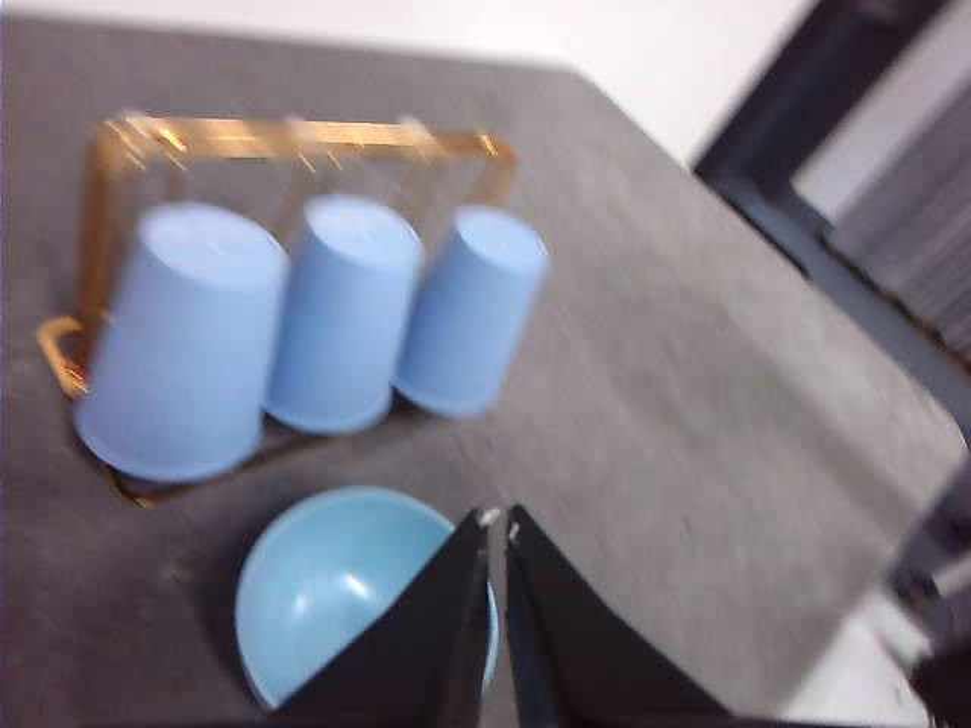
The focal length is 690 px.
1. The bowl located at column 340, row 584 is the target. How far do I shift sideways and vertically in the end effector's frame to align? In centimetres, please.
8.2 centimetres to the left, then 16.2 centimetres down
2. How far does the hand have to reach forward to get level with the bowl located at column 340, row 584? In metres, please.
0.191 metres
